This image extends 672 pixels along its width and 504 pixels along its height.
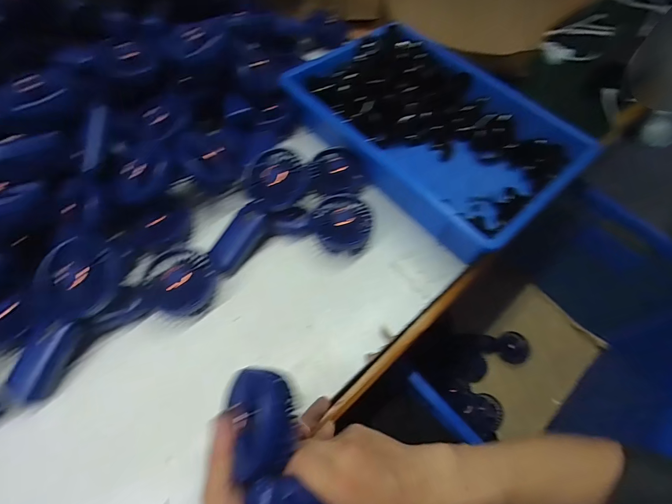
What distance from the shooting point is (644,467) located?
1.001 feet

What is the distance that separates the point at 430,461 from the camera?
0.995 feet

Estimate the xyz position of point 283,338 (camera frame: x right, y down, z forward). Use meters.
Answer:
(-0.067, 0.110, 0.448)

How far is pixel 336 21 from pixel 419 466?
817 mm

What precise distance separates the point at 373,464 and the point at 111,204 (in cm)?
40.7

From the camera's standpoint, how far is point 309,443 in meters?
0.304

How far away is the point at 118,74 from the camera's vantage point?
0.490m

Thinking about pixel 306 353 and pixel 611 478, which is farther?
pixel 306 353

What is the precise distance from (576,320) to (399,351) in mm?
942

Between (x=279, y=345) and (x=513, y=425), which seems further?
(x=513, y=425)

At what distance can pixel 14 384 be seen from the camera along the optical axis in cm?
36.9

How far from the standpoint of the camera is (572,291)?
3.513 feet

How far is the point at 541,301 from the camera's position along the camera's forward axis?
3.762ft

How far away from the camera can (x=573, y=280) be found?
1050mm

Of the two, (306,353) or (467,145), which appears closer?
(306,353)

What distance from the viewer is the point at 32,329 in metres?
0.386

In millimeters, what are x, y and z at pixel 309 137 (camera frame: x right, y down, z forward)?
(-47, -200, 616)

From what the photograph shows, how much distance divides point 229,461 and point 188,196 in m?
0.336

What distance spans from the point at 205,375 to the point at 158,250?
0.181m

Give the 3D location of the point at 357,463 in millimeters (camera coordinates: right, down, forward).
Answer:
(17, 172, 286)

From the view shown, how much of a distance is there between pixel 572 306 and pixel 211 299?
43.64 inches

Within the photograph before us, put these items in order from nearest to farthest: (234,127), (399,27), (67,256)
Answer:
(67,256), (234,127), (399,27)

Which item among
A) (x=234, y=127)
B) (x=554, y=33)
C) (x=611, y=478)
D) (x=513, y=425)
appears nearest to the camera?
(x=611, y=478)
